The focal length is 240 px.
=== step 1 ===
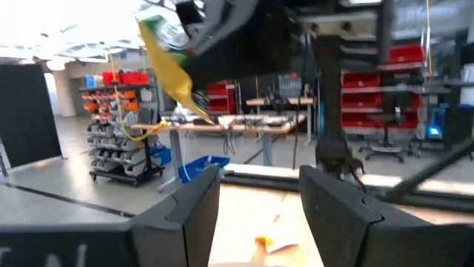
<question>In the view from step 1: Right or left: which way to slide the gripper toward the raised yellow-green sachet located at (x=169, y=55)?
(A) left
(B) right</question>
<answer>A</answer>
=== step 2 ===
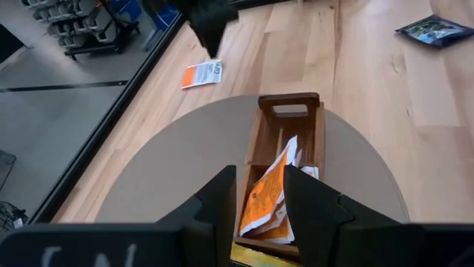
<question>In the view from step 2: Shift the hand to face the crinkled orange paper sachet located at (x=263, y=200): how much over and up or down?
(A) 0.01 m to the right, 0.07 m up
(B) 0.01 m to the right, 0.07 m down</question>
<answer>B</answer>
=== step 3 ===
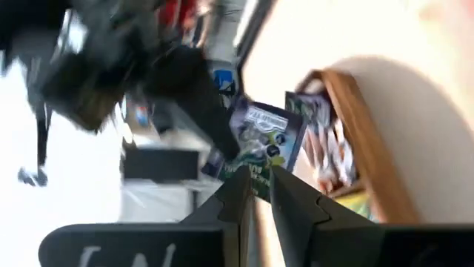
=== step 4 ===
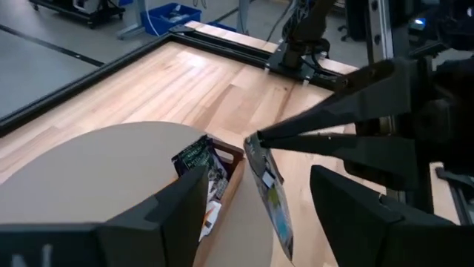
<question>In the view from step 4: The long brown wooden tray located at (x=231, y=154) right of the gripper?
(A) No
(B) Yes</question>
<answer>A</answer>
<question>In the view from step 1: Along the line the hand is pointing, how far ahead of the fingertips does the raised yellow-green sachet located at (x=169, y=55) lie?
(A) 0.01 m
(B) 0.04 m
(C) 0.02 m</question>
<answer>B</answer>
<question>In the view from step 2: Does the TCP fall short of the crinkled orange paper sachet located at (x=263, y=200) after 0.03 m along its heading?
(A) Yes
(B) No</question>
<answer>A</answer>
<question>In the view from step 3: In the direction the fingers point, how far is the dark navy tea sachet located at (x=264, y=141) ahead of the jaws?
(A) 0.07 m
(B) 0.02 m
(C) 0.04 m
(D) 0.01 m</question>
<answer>A</answer>
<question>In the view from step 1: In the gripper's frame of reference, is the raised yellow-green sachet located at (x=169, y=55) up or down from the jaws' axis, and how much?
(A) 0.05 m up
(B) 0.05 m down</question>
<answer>A</answer>
